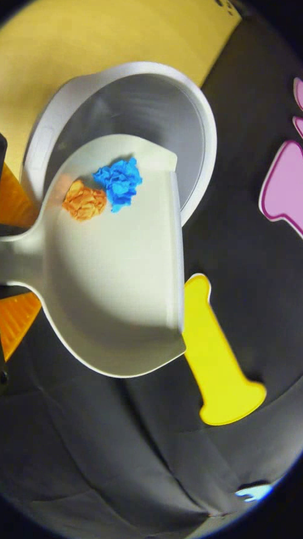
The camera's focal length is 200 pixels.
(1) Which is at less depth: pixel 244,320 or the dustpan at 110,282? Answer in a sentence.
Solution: The closer one is the dustpan at 110,282.
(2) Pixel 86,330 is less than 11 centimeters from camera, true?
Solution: No
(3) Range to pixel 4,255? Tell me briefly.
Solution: About 9 centimeters.
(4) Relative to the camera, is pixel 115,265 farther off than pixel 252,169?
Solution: No
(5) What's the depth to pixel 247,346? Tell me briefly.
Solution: Roughly 31 centimeters.
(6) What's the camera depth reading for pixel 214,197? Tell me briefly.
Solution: 35 centimeters, roughly.
